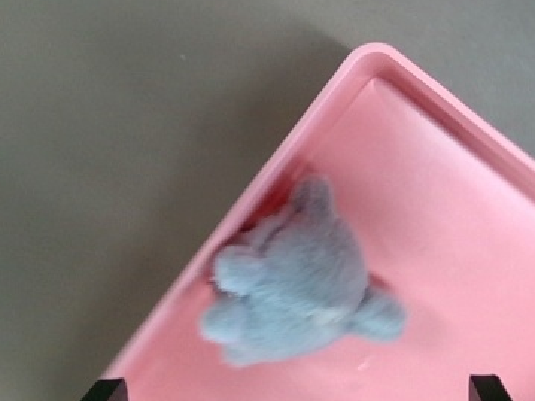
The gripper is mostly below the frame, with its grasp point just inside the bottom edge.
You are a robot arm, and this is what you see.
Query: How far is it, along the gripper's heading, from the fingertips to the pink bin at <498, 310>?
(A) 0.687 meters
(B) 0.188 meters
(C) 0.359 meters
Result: B
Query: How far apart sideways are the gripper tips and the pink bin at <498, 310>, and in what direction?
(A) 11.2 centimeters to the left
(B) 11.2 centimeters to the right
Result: B
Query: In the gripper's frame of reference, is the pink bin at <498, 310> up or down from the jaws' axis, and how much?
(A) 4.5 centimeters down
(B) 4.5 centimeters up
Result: A
